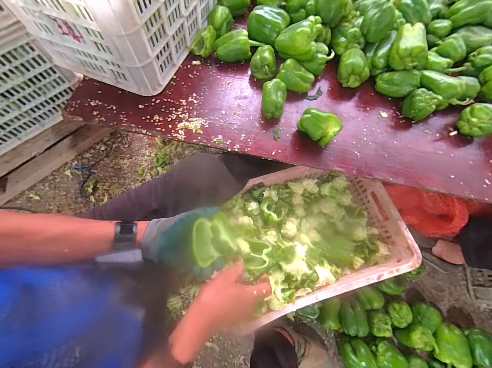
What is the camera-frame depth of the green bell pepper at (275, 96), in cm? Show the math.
Opposite edges: (275, 77), (272, 118)
Actual span across the view ≈ 10.8 cm
Span in pixels = sqrt((275 - 272)^2 + (118 - 77)^2) = 41 px
Focal length ≈ 220 px
Depth = focal length * actual span / span in pixels = 220 * 10.8 / 41 = 58.0 cm
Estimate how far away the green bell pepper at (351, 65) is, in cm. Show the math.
Opposite edges: (353, 47), (353, 88)
Actual span across the view ≈ 11.5 cm
Span in pixels = 88 - 47 = 41 px
Depth = focal length * actual span / span in pixels = 220 * 11.5 / 41 = 61.7 cm
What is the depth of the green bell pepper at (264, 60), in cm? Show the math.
Opposite edges: (264, 45), (264, 80)
Actual span across the view ≈ 10.2 cm
Span in pixels = 80 - 45 = 35 px
Depth = focal length * actual span / span in pixels = 220 * 10.2 / 35 = 64.1 cm
